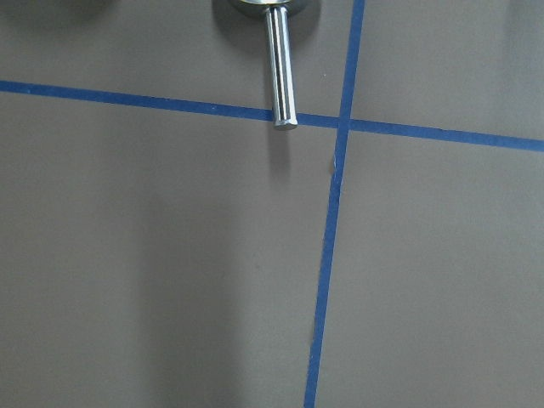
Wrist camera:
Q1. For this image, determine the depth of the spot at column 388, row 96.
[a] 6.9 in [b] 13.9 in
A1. b

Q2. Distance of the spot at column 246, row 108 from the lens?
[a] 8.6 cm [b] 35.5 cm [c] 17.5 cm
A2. b

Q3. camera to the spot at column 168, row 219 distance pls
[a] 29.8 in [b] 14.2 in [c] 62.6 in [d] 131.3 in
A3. b

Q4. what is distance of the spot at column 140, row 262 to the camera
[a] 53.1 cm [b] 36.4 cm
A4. b

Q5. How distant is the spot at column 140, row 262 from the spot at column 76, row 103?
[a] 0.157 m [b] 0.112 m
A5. a

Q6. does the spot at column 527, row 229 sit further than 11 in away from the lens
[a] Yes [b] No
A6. a

